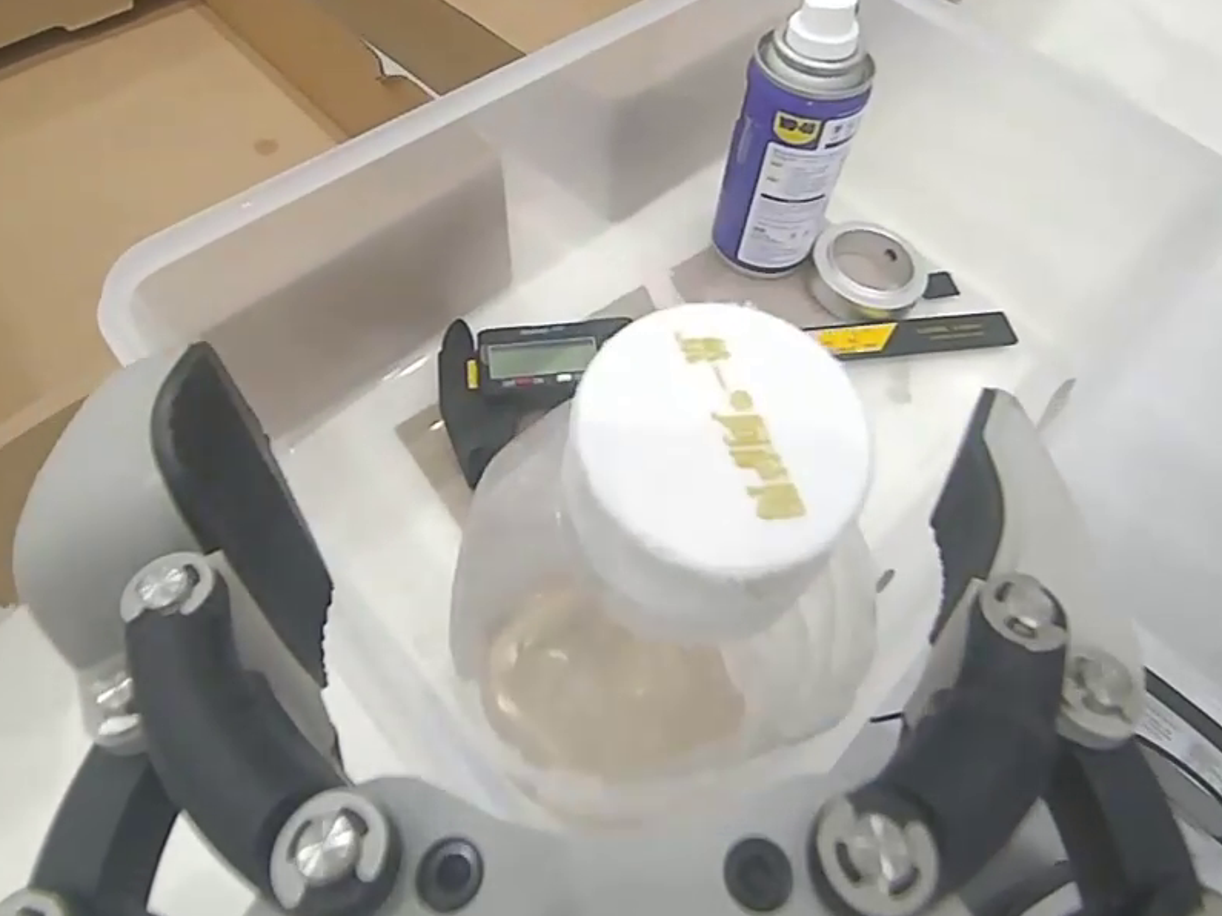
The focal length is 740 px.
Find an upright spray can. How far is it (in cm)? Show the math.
Pixel: (793, 145)
Opposite edges: (739, 114), (853, 141)
Span in the image = √((853 - 739)² + (141 - 114)²) = 117 px
Actual span ≈ 4.2 cm
Depth = focal length × actual span / span in the image = 740 × 4.2 / 117 = 26.6 cm
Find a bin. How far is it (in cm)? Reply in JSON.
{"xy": [323, 249], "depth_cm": 21.9}
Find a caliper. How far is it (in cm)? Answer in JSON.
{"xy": [532, 366], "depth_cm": 26.7}
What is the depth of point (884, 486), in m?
0.27
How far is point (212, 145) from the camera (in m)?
0.35
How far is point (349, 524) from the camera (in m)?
0.25
